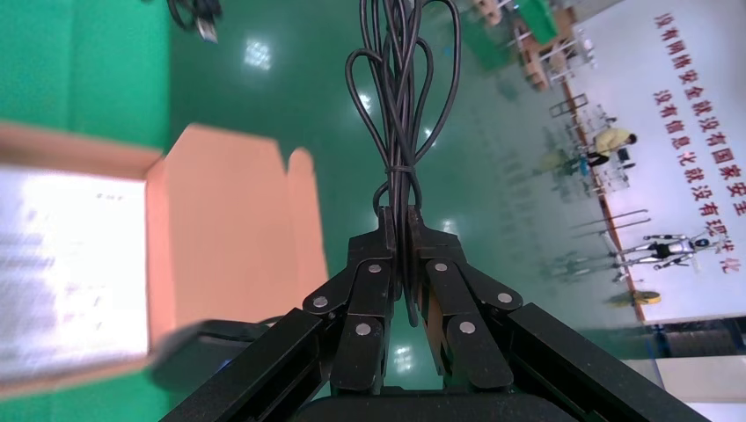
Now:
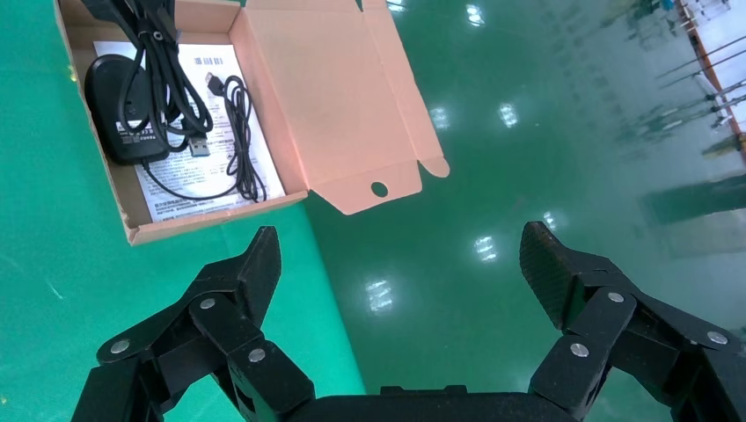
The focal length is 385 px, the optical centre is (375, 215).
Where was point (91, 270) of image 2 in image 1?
out of view
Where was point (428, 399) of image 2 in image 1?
on the gripper
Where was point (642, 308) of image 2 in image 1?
on the gripper
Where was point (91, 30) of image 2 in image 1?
out of view
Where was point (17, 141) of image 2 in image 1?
out of view
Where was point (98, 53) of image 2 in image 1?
out of view
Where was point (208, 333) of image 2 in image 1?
on the gripper
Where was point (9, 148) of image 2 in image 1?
out of view
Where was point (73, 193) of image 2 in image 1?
out of view
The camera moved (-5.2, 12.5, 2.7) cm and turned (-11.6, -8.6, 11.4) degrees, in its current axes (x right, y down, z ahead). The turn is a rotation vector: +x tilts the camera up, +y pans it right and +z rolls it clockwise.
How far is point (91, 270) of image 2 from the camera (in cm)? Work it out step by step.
Same point in image 1: out of view, so can't triangulate
Depth by eye ≈ 34.1 cm
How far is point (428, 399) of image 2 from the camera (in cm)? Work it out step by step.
Same point in image 1: it moves with the camera, so can't triangulate
Depth by eye ≈ 6.9 cm
